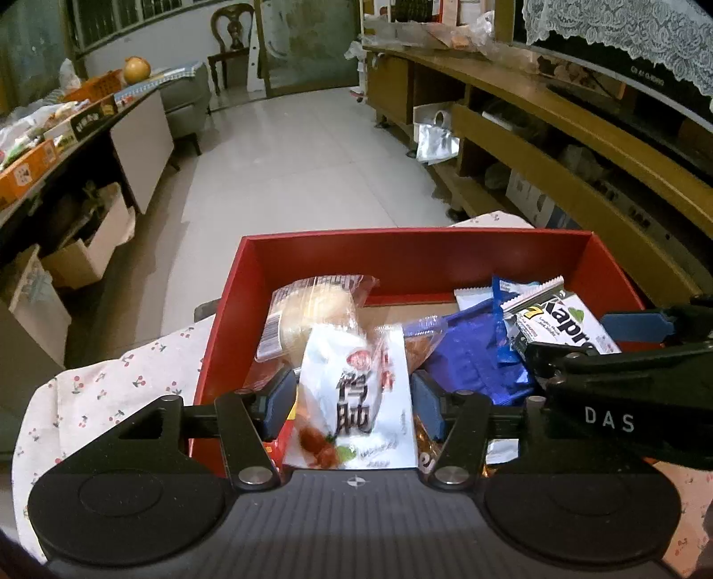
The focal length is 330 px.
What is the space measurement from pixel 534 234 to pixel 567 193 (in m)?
0.251

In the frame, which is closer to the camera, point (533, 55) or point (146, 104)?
point (533, 55)

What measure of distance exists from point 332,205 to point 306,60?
71.77 inches

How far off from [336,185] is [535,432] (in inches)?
39.64

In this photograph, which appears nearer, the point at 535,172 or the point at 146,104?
the point at 535,172

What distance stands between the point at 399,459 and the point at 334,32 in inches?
102.70

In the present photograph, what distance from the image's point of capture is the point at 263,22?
5.465 feet

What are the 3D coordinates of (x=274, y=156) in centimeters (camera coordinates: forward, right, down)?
(119.0, -31.9, -56.5)

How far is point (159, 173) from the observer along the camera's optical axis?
3.018 ft

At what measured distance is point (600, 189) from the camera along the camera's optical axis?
35.8 centimetres

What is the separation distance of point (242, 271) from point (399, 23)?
0.992 m

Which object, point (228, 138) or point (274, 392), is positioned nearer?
point (274, 392)

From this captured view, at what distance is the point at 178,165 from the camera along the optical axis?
1189mm

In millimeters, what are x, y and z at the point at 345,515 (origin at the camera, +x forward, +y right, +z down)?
(50, -2, 38)

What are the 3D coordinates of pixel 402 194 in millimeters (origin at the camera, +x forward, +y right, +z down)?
(929, 133, -308)

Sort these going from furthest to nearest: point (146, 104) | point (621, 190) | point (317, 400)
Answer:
point (146, 104) → point (621, 190) → point (317, 400)

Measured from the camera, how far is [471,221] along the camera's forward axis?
1.148 feet

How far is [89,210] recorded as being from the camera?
55.5 cm

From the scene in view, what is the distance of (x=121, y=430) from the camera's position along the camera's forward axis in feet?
0.225

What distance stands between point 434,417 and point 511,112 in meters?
0.620

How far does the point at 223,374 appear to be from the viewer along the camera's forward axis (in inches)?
6.69

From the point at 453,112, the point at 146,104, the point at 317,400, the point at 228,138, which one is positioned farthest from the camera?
the point at 228,138

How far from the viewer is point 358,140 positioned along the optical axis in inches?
49.18
